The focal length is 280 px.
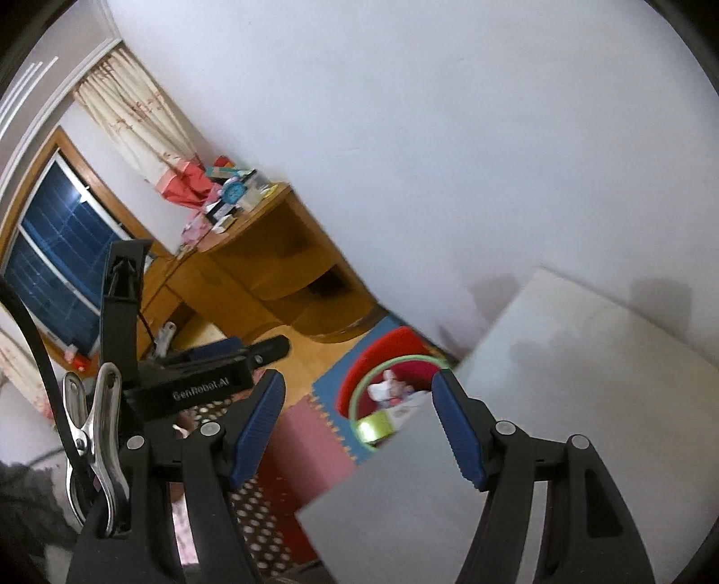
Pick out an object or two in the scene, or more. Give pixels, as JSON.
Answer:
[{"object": "bin", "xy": [382, 360]}]

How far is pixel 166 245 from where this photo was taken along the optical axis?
147.8 centimetres

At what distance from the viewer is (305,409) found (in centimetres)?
125.9

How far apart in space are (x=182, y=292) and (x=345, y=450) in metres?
1.268

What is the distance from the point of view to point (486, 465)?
0.064m

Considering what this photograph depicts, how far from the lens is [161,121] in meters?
1.112

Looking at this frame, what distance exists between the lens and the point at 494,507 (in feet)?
0.149

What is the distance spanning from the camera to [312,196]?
826 millimetres

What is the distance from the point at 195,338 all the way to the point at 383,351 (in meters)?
1.843

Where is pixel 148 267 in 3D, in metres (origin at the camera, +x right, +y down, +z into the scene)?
(-1.544, -0.249, 1.581)

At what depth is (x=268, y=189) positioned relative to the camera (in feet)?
3.212

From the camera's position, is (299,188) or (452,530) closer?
(452,530)

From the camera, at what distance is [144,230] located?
53.49 inches

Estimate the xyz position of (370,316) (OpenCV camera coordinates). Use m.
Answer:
(0.052, 0.073, 1.352)

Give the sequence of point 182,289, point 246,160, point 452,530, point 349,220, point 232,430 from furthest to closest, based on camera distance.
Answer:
point 182,289 > point 246,160 > point 349,220 > point 452,530 > point 232,430

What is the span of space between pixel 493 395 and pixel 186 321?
2336 mm

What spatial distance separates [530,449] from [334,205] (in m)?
0.770

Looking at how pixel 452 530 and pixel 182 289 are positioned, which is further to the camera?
pixel 182 289
